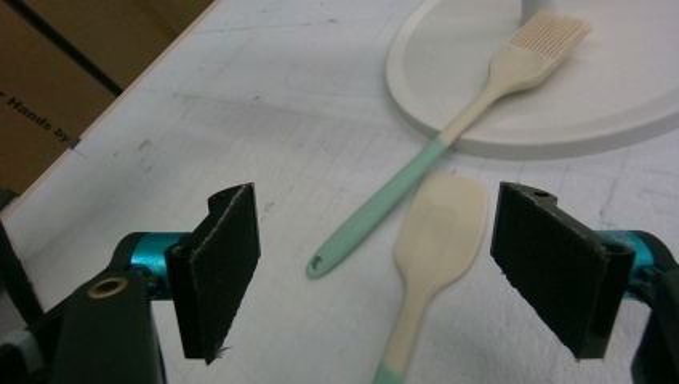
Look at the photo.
The camera's distance to the spot at column 356, row 146 is greater than its distance to the spot at column 311, row 336 by 6.6 cm.
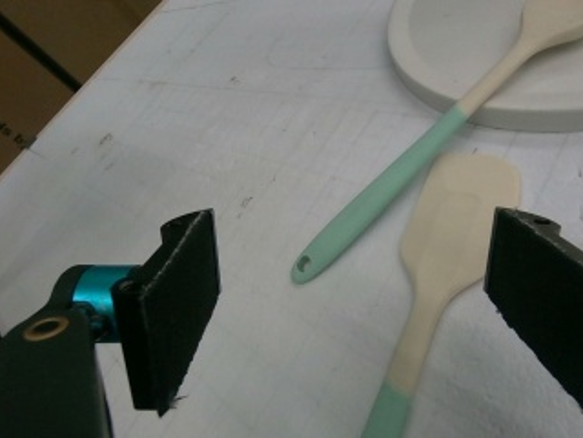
The camera's distance to the spot at column 68, row 30 is greater than its distance to the spot at column 254, row 320 by 149.9 cm.
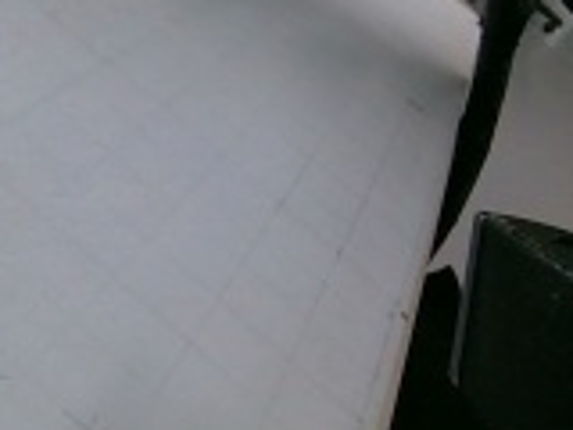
The camera's distance to the spot at column 288, row 148 is greater than its distance to the spot at column 34, row 327 by 12.9 cm.
